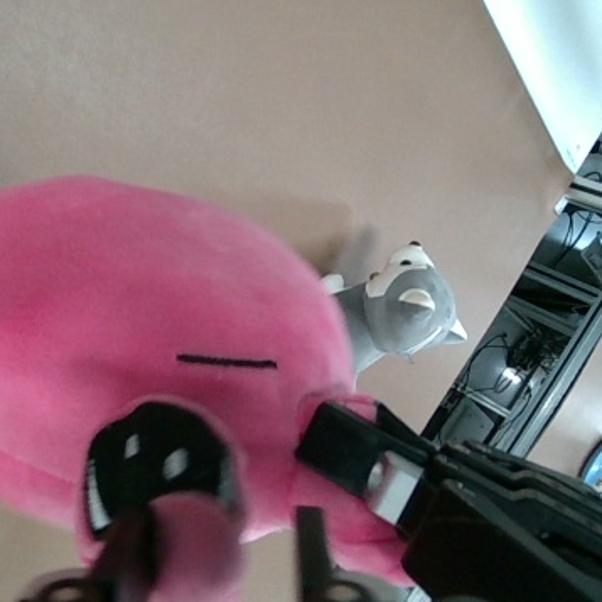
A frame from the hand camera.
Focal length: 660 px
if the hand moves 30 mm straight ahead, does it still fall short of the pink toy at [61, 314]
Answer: yes
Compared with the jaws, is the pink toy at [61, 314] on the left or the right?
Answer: left
